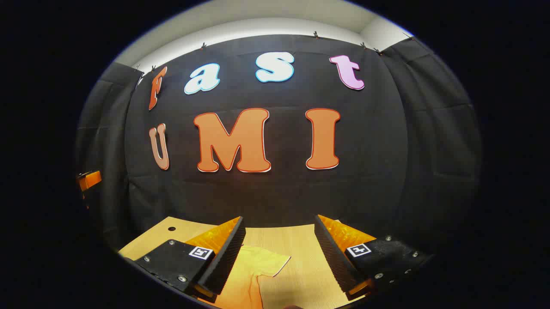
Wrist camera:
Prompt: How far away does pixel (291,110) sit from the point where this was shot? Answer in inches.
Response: 22.5 in.

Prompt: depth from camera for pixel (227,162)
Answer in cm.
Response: Close to 58.3 cm.

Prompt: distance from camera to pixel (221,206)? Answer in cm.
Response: 63.5 cm, roughly.

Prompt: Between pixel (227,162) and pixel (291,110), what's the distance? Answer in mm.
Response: Just about 384 mm.

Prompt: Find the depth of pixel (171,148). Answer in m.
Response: I'd estimate 0.584 m.

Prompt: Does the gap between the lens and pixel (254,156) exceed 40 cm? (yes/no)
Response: Yes.

